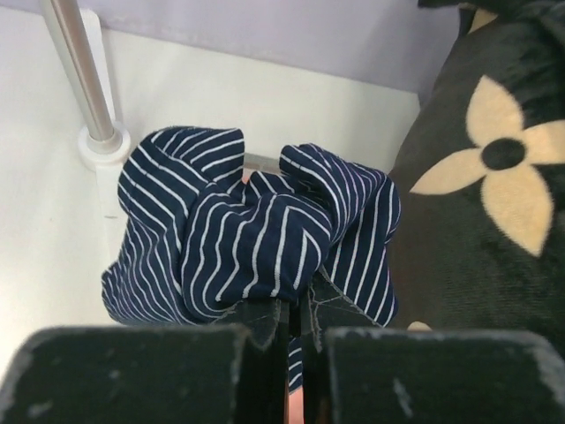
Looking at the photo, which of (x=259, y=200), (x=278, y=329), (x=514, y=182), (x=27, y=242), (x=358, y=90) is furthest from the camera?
(x=358, y=90)

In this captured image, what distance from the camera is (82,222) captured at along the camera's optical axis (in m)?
0.418

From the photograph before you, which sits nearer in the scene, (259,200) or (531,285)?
(259,200)

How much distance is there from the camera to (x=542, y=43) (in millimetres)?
307

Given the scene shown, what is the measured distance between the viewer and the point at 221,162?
14.6 centimetres

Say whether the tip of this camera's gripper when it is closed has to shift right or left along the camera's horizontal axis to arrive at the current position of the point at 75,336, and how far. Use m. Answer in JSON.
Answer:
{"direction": "left", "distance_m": 0.024}

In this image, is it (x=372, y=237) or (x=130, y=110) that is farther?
(x=130, y=110)

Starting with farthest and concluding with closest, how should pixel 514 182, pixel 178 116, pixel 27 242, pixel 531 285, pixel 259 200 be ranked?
pixel 178 116 > pixel 27 242 > pixel 514 182 > pixel 531 285 > pixel 259 200

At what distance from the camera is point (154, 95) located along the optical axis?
0.495 m

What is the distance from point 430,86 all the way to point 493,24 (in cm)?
26.3

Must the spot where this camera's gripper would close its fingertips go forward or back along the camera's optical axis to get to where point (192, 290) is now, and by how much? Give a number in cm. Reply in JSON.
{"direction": "back", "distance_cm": 2.0}

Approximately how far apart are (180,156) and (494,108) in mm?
287

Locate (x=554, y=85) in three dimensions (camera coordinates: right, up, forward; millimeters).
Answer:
(215, 100, 290)

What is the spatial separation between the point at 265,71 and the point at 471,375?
22.62 inches

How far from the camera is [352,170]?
0.152 meters

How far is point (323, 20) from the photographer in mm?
504

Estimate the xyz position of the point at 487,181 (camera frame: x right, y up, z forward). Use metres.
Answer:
(0.166, 0.025, 0.300)

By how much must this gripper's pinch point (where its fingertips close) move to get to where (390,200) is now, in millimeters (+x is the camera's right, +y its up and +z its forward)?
(41, 22, 11)

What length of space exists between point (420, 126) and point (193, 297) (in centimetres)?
36.0

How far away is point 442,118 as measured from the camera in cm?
37.2

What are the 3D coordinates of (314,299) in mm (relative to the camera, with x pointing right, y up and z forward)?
(8, -21, 93)

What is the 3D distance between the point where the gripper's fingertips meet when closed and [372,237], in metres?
0.031

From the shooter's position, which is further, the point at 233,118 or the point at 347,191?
the point at 233,118

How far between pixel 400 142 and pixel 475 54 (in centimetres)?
23.1

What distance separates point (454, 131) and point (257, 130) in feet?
0.865

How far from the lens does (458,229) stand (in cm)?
31.0

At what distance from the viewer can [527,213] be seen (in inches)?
10.69
